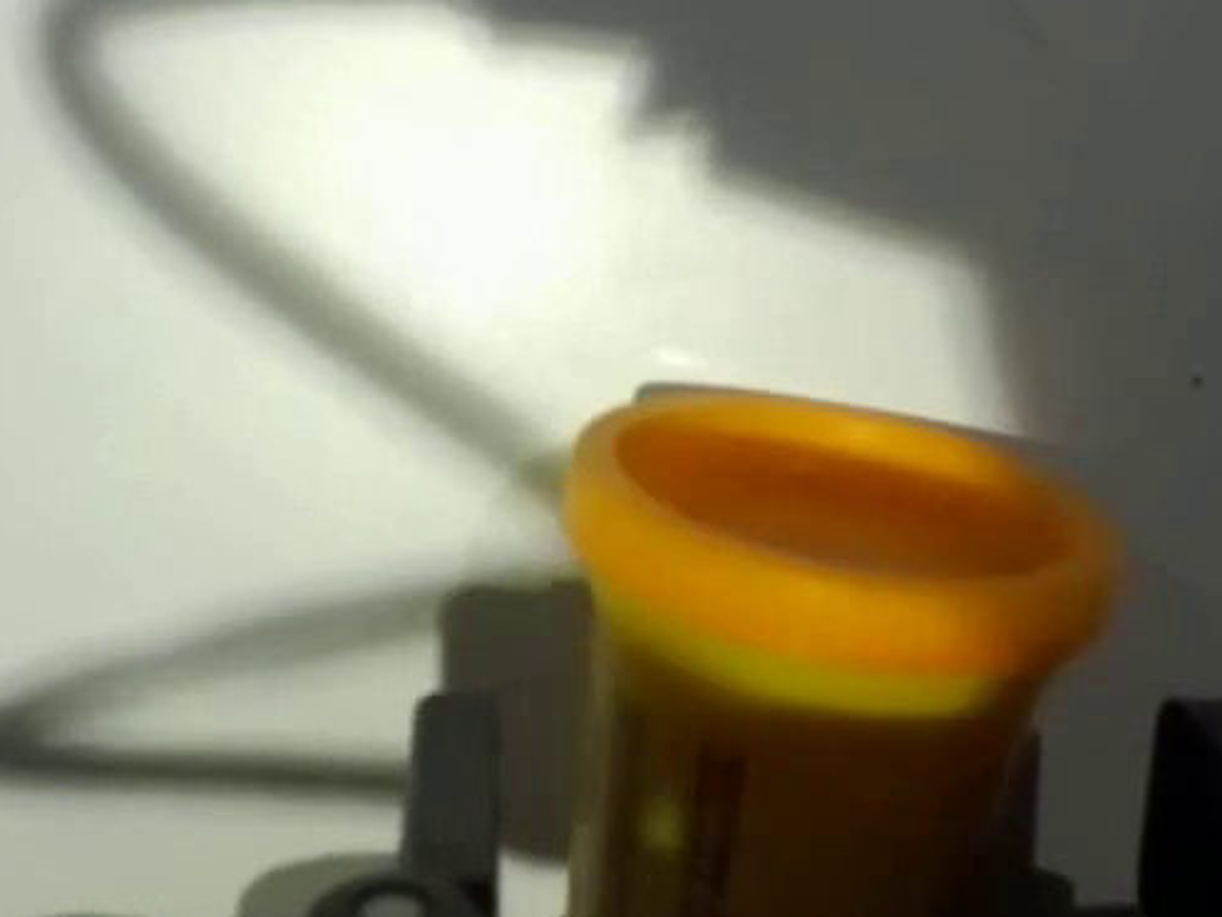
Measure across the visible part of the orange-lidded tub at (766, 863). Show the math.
Actual size ≈ 3.9 cm
Edge pixels: (589, 635), (990, 833)
Size in the image = √((990 − 589)² + (833 − 635)²) = 447 px
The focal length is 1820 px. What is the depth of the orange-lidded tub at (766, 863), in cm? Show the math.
Distance from the camera = focal length × actual size ÷ size in the image = 1820 × 3.9 ÷ 447 = 15.9 cm
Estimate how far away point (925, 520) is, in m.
0.173
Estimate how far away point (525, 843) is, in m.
0.210
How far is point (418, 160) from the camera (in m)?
0.193
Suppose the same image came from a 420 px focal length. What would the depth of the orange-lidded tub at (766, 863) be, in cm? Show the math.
Distance from the camera = focal length × actual size ÷ size in the image = 420 × 3.9 ÷ 447 = 3.7 cm
